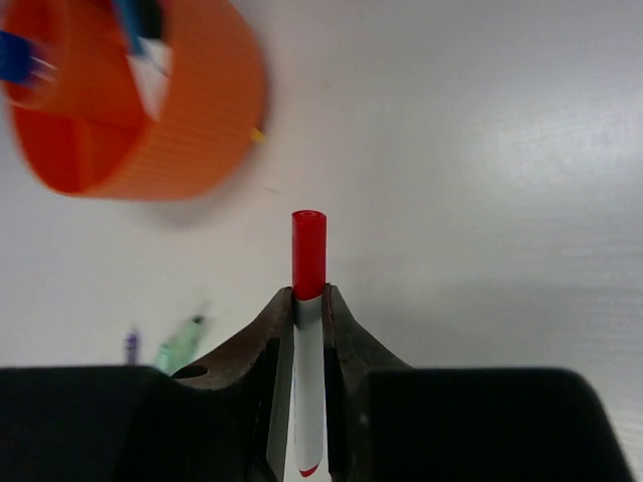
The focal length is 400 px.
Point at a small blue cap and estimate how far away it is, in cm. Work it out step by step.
Location: (16, 50)
Edges: (17, 35), (17, 82)
Size in the image = 82 - 35 = 47 px
Physical size ≈ 2.1 cm
Depth = focal length × physical size / size in the image = 400 × 2.1 / 47 = 17.9 cm
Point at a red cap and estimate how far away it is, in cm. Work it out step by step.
Location: (308, 223)
Edges: (309, 211), (309, 298)
Size in the image = 298 - 211 = 87 px
Physical size ≈ 3.1 cm
Depth = focal length × physical size / size in the image = 400 × 3.1 / 87 = 14.3 cm
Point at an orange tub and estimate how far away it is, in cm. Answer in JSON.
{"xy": [90, 145], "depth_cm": 25.9}
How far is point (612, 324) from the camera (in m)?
0.182
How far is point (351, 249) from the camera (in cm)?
24.3
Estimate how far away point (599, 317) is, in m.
0.184
